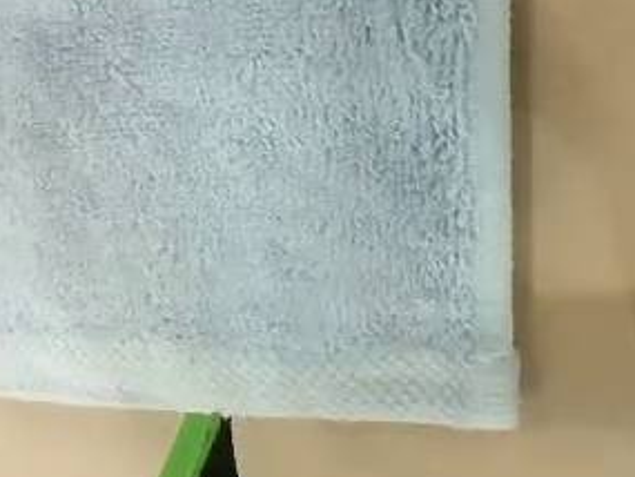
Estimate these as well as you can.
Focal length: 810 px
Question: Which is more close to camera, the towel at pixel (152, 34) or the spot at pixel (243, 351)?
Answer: The towel at pixel (152, 34)

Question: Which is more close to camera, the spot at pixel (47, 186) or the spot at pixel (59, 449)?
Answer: The spot at pixel (47, 186)

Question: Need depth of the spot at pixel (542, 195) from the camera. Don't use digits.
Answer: Five inches

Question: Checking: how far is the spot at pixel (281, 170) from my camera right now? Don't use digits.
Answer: Six inches

